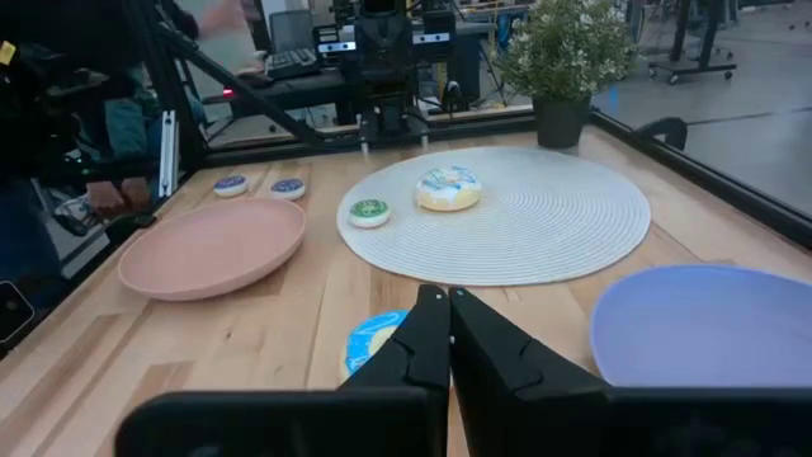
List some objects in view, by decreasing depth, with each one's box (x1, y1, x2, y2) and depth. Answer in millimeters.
blue round package: [214, 175, 247, 197], 631 mm
blue round package: [272, 178, 306, 201], 594 mm
potted plant: [499, 0, 633, 149], 564 mm
round cheese package: [350, 199, 391, 228], 494 mm
pink plate: [118, 198, 306, 301], 473 mm
white round placemat: [337, 147, 650, 286], 472 mm
blue plate: [590, 264, 812, 387], 298 mm
blue round package: [341, 310, 409, 378], 288 mm

